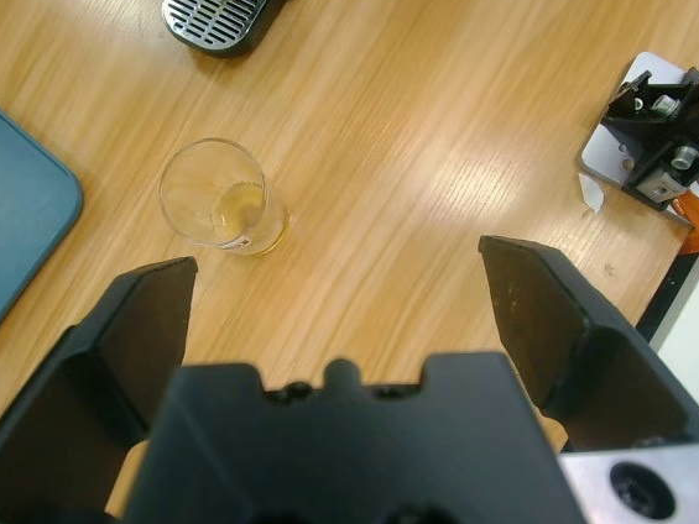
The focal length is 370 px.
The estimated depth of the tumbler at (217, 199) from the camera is 0.301 meters.
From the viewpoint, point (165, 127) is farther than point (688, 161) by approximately 0.067 meters.
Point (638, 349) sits 0.067 meters from the camera.
